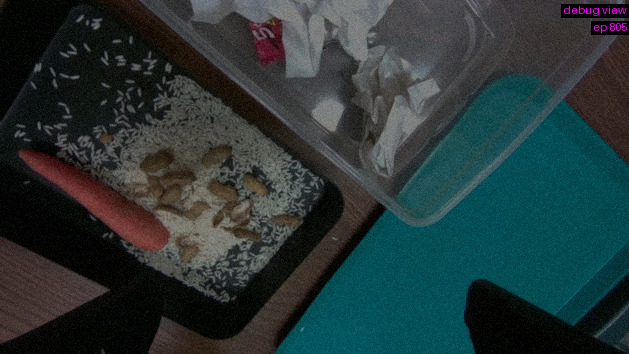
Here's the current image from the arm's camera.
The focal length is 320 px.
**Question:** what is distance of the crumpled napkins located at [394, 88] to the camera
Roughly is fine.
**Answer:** 0.23 m

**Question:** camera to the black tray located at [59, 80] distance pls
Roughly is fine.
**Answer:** 0.25 m

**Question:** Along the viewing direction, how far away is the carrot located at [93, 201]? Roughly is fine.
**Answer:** 0.26 m

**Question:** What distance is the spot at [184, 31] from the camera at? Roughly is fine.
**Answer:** 0.16 m

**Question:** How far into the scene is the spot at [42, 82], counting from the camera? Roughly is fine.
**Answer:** 0.25 m

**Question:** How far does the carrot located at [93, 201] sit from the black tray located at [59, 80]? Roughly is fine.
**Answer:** 0.10 m

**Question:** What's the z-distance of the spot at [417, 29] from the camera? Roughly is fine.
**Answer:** 0.27 m

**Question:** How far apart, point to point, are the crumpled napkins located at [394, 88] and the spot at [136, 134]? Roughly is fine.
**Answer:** 0.21 m

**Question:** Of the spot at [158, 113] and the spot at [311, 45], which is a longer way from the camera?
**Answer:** the spot at [158, 113]

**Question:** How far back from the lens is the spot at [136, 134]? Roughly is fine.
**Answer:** 0.27 m

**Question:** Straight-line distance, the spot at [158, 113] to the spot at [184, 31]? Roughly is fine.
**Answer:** 0.12 m

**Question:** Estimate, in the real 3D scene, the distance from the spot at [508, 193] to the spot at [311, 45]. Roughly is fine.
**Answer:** 0.26 m

